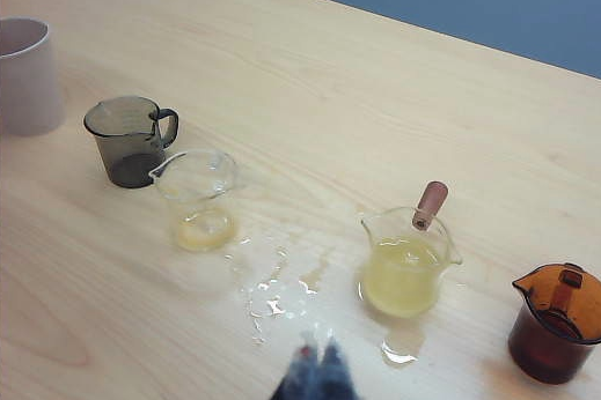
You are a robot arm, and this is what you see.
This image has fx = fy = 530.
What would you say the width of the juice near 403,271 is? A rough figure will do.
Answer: 5 cm
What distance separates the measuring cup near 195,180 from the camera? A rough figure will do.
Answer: 48 cm
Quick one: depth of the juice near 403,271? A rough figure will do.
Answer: 38 cm
